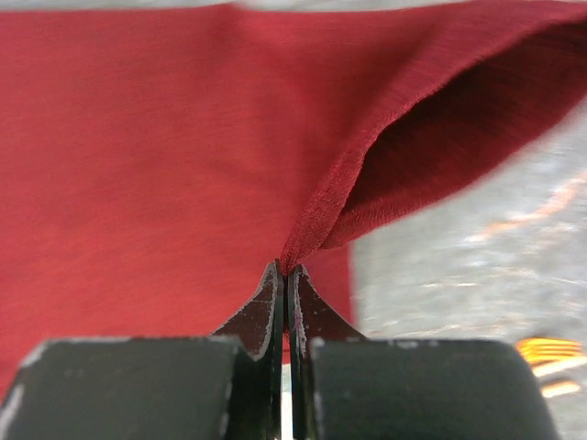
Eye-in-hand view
how far away is pixel (130, 426) from the napkin at (138, 137)
Report lengths in centimetres.
The actual distance between the napkin at (138, 137) and pixel (130, 426) is close to 22.1 cm.

how far away is pixel (448, 261) from pixel (54, 226)
Report lengths in centimetres.
The actual distance between pixel (54, 226) and pixel (448, 261) is close to 28.0 cm.

how far away is pixel (98, 159) from pixel (86, 71)
Report lengths in centimetres.
The actual distance between pixel (86, 71) and pixel (98, 159) is close to 5.2 cm.

how far away is pixel (103, 168) from pixel (138, 109)
Report lengths in centimetres.
The actual distance between pixel (138, 109) and pixel (103, 168) is close to 4.3 cm.

Let me know the depth of the napkin at (138, 137). Report lengths in centimetres.
The distance from the camera to the napkin at (138, 137) is 22.2 cm.

Find the distance between pixel (98, 159) and the camera. Report lengths in centimetres.
The range from the camera to pixel (98, 159) is 22.2 cm.

closest to cam between pixel (448, 261) and pixel (138, 109)?
Between pixel (448, 261) and pixel (138, 109), the one closer to the camera is pixel (138, 109).

Of the two, pixel (86, 71) and pixel (130, 426), which one is farther back?
Of pixel (86, 71) and pixel (130, 426), the one with the larger depth is pixel (86, 71).

